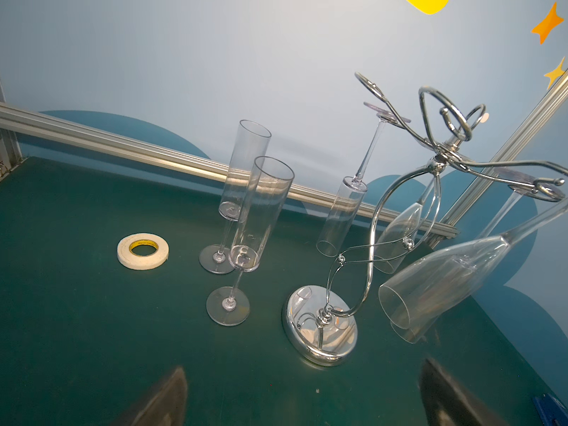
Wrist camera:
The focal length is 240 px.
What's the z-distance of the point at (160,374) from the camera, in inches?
11.1 in

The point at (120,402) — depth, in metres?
0.253 m

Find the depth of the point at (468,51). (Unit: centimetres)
55.5 cm

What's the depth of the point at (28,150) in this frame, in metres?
0.501 m

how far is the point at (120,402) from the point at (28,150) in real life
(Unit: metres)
0.494 m

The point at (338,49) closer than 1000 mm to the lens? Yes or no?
Yes

